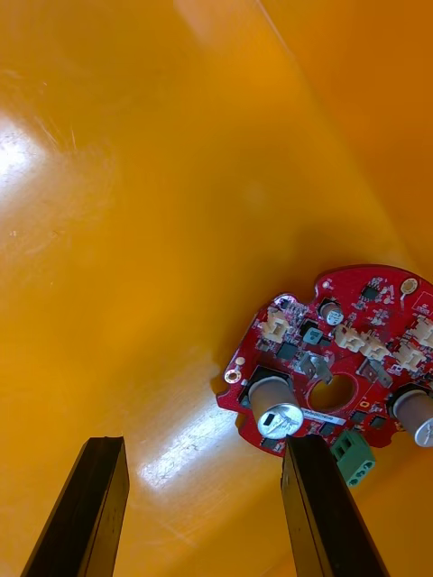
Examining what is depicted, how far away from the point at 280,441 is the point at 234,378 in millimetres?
40

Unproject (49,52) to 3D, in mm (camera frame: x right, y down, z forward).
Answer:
(-44, -63, 97)

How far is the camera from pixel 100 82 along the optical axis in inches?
4.00

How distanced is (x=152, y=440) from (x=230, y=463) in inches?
1.41

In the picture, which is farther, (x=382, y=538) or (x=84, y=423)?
(x=382, y=538)

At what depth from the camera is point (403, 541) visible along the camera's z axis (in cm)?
14.8

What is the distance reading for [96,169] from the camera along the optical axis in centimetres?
10.8

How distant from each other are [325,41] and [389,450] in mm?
165

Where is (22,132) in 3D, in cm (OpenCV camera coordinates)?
(-5.3, -4.3, 10.1)

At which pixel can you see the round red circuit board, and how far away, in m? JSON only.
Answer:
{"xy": [338, 361], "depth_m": 0.130}

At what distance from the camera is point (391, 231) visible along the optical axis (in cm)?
13.2

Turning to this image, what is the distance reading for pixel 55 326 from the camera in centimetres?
11.8

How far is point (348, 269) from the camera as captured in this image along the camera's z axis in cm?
11.6

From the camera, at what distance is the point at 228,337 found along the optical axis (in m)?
0.132

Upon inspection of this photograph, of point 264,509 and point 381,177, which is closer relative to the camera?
point 381,177

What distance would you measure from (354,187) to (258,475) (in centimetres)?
12.4

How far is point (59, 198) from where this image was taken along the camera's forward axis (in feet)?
0.353

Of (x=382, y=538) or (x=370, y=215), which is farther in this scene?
(x=382, y=538)
